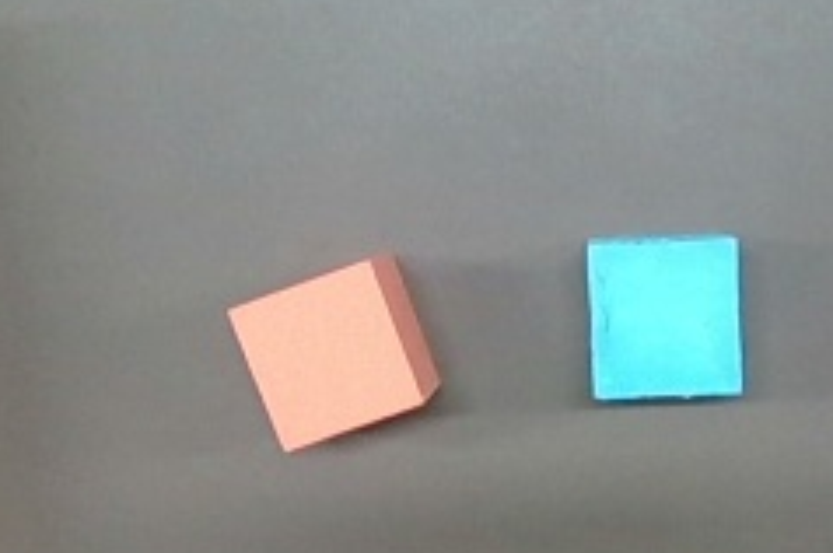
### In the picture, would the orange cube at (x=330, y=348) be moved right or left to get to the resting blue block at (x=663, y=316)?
Right.

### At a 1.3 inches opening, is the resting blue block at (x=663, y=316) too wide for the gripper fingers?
Yes.

